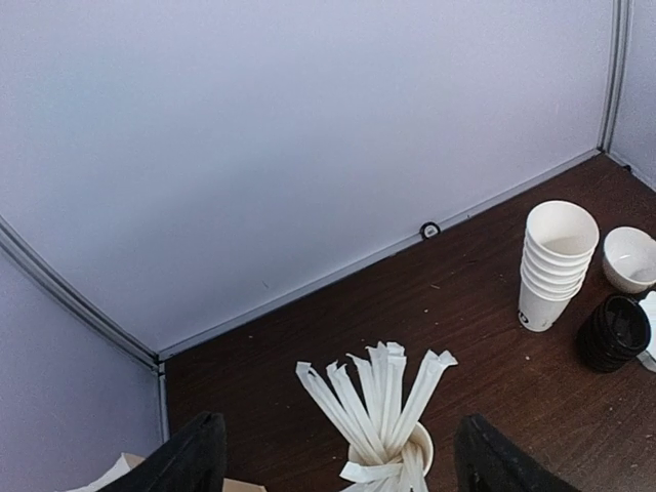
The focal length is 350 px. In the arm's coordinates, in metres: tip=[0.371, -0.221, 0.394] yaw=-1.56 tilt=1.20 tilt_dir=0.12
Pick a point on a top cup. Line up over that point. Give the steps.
Top cup: pixel (561, 230)
Where the gripper would land: below the picture
Gap right in the picture ≈ 0.232 m
Gap up in the picture ≈ 0.260 m
Picture right, in the arm's axes = (cos(yaw), sin(yaw)) = (cos(-1.56), sin(-1.56)) = (0.011, -1.000)
Picture up, in the arm's axes = (-sin(yaw), cos(yaw)) = (1.000, 0.011)
Move = gap right × picture right + gap up × picture up = 0.232 × (0.011, -1.000) + 0.260 × (1.000, 0.011) = (0.263, -0.229) m
Goal = tip + move = (0.371, -0.221) + (0.263, -0.229) = (0.634, -0.450) m
Length of the move = √(0.263² + (-0.229)²) = 0.349 m
Lined up before the move (within 0.02 m)? 0.349 ≥ 0.02, so no
